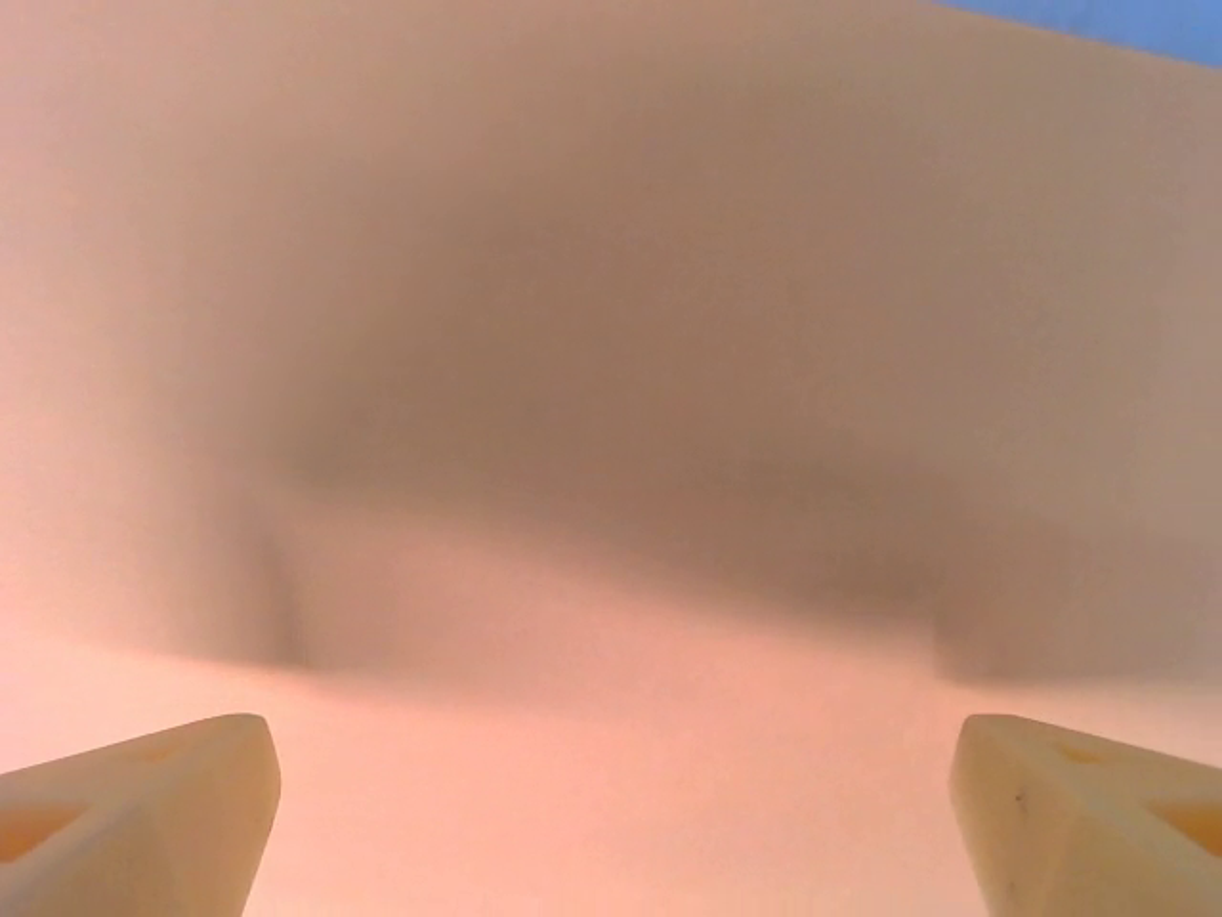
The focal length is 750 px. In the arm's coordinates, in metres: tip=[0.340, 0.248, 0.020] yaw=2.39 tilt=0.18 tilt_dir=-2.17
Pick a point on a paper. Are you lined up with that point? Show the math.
Paper: at (611, 383)
Going straight down, the gripper lands at: (618, 701)
Gap right in the picture ~ -0.001 m
Gap up in the picture ~ 0.045 m
Picture right, in the arm's axes = (cos(yaw), sin(yaw)) = (cos(2.39), sin(2.39)) = (-0.731, 0.683)
Picture up, in the arm's axes = (-sin(yaw), cos(yaw)) = (-0.683, -0.731)
Move = gap right * picture right + gap up * picture up = -0.001 * (-0.731, 0.683) + 0.045 * (-0.683, -0.731) = (-0.030, -0.034) m
Target = tip + move = (0.340, 0.248) + (-0.030, -0.034) = (0.310, 0.214) m
Distance to move = sqrt((-0.030)**2 + (-0.034)**2) = 0.045 m
Lined up (within 0.02 m)? 0.045 >= 0.02, so no
